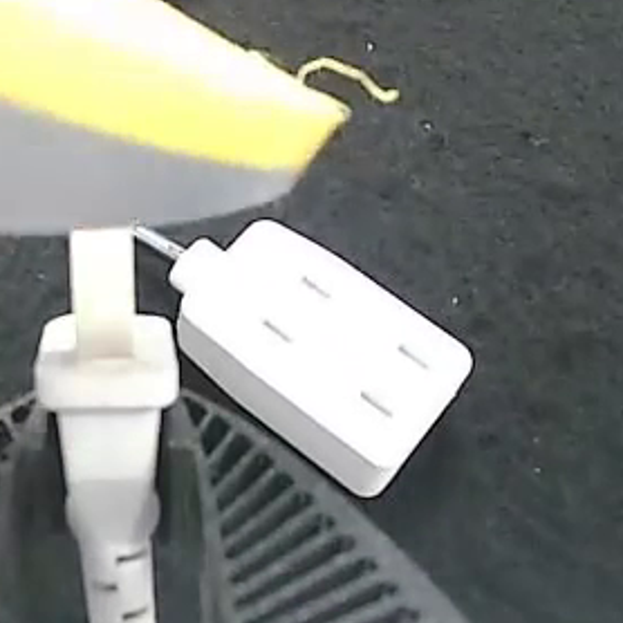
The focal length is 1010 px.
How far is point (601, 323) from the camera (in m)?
0.21
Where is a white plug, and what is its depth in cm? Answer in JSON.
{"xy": [101, 525], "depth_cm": 12.0}
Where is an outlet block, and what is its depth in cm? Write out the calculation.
Position in the image: (323, 343)
Edge pixels: (187, 251), (425, 431)
Size in the image = sqrt((425 - 187)**2 + (431 - 251)**2) = 298 px
True size ~ 5.4 cm
Distance from the camera = focal length * true size / size in the image = 1010 * 5.4 / 298 = 18.3 cm
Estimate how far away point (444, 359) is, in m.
0.18
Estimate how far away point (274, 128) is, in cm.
9.1
